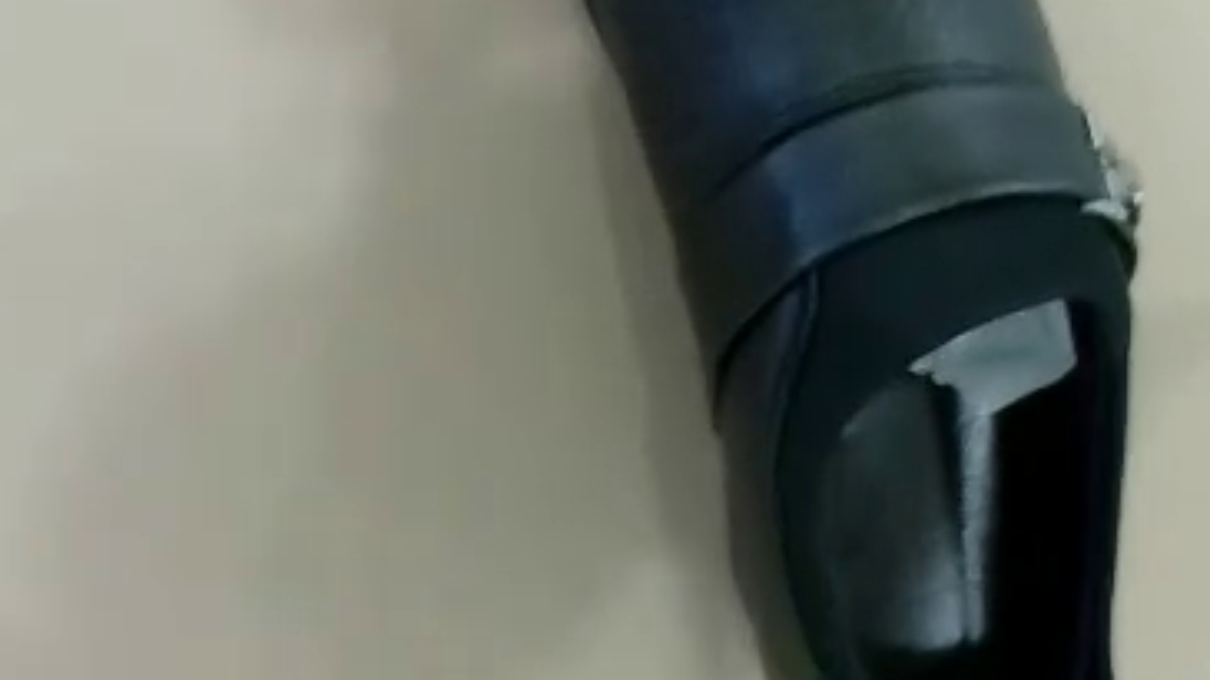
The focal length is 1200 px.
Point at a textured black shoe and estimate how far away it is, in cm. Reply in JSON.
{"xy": [900, 210], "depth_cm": 17.4}
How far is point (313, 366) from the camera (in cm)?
24.7
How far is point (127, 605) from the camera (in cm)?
25.4
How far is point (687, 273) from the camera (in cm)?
20.9
